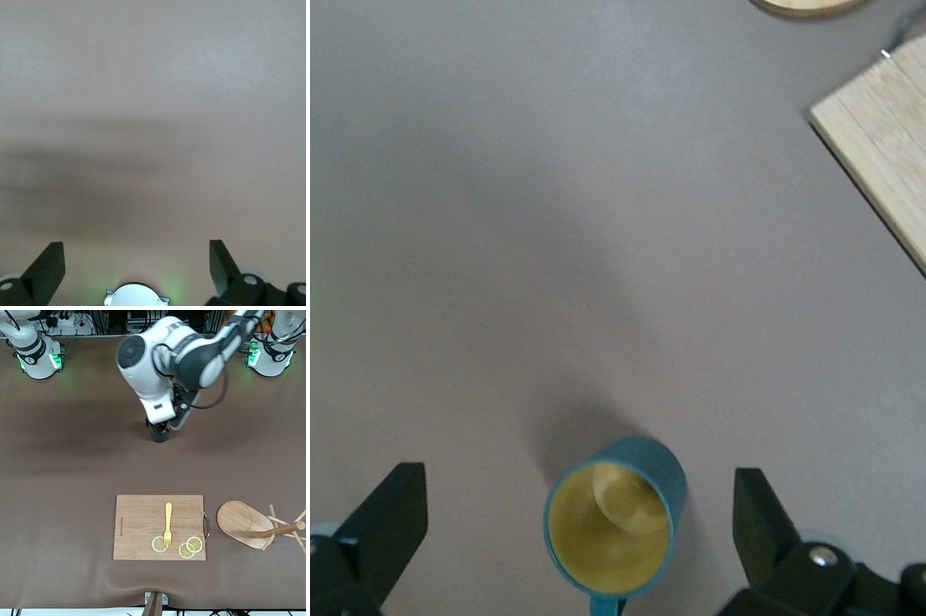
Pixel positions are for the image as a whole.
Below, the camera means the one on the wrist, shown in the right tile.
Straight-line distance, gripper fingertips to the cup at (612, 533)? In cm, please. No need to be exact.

My estimate: 23 centimetres.

